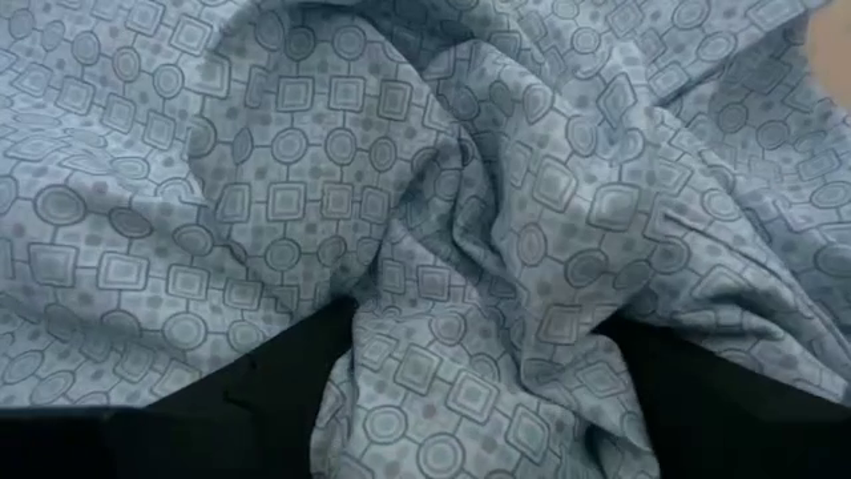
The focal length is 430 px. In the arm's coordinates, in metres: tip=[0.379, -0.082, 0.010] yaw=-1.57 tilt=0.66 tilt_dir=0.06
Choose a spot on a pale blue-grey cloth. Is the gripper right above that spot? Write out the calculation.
Pale blue-grey cloth: pixel (519, 166)
Going straight down, the gripper lands at: (468, 317)
Gap right in the picture ≈ 0.010 m
Gap up in the picture ≈ 0.025 m
Picture right, in the arm's axes = (cos(yaw), sin(yaw)) = (cos(-1.57), sin(-1.57)) = (0.001, -1.000)
Picture up, in the arm's axes = (-sin(yaw), cos(yaw)) = (1.000, 0.001)
Move = gap right * picture right + gap up * picture up = 0.010 * (0.001, -1.000) + 0.025 * (1.000, 0.001) = (0.025, -0.010) m
New position = tip + move = (0.379, -0.082) + (0.025, -0.010) = (0.404, -0.092) m
Distance to move = sqrt(0.025^2 + (-0.010)^2) = 0.027 m
Lined up (within 0.02 m)? 0.027 >= 0.02, so no
